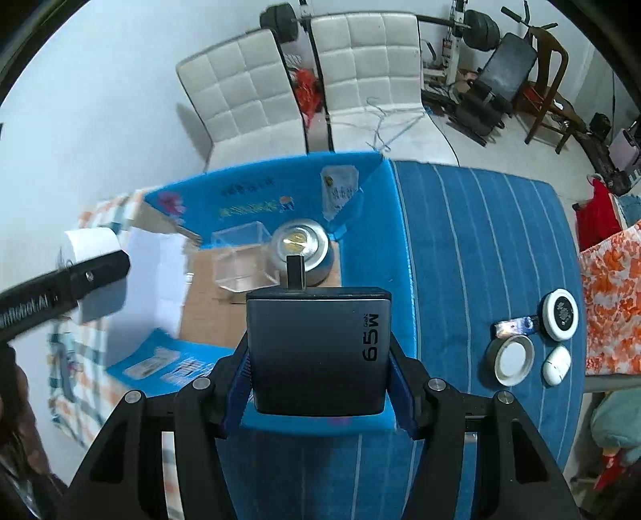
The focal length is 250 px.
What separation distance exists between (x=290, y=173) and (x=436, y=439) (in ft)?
0.850

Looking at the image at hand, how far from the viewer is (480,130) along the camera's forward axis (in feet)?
3.633

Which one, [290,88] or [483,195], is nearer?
[483,195]

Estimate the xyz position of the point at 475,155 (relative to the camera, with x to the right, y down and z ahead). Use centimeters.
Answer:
(95.8, -71.4, 115.7)

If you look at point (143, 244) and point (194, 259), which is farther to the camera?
point (194, 259)

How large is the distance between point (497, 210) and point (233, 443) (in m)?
0.506

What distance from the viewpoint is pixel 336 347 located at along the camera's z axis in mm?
92

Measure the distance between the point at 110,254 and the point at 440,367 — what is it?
32.9 cm

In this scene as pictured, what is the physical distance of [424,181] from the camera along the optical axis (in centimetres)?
32.8

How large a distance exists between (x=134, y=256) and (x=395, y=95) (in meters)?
1.008

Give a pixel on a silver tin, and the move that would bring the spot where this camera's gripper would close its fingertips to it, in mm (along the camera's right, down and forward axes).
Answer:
[301,244], offset (-20, -66, 133)

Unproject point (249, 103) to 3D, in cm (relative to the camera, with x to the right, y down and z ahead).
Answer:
(-26.8, -65.8, 77.0)

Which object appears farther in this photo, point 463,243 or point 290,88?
point 290,88

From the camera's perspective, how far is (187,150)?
938 millimetres

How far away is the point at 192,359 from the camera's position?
264mm

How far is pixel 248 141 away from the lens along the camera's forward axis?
0.870 meters

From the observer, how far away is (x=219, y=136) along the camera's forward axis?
0.880 meters

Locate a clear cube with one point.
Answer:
(242, 260)

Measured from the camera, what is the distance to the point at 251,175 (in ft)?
0.838
